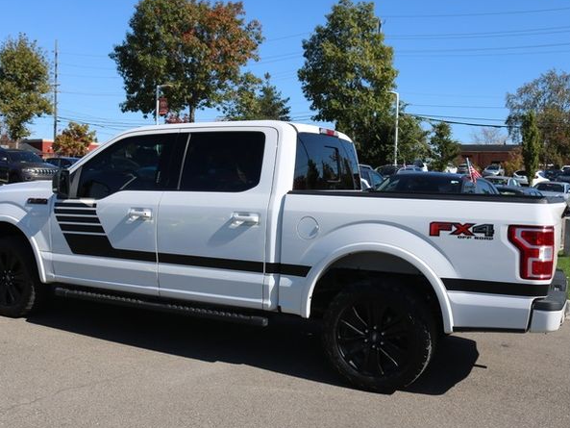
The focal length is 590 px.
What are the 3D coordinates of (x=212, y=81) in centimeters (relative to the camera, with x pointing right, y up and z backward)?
(-396, 728, -3213)

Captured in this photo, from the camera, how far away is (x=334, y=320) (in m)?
4.45

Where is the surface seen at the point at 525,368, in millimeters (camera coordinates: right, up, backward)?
(2017, -1299, -4941)

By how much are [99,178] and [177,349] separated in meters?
1.74

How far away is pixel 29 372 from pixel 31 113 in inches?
1344

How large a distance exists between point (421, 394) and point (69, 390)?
101 inches

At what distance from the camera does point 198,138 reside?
5.11 m

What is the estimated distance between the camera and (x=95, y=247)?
17.5ft

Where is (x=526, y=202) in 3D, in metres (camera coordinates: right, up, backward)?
(1.60, 0.08, -3.91)

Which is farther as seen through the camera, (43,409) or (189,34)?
(189,34)

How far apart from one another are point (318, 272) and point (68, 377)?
2067mm

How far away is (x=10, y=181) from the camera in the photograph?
74.9ft

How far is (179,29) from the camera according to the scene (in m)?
31.6

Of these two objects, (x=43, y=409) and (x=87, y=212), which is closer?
(x=43, y=409)

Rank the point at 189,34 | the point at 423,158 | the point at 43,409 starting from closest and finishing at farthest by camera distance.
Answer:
the point at 43,409
the point at 189,34
the point at 423,158

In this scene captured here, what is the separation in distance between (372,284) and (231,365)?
4.62 feet

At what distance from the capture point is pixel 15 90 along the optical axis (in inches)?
1364

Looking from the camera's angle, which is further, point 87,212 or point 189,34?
point 189,34

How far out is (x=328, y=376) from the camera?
4.66 metres

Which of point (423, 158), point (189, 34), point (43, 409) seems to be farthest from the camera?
point (423, 158)

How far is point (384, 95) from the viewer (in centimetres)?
3662

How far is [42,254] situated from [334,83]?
3113 centimetres

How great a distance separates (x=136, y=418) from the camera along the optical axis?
3.76 m
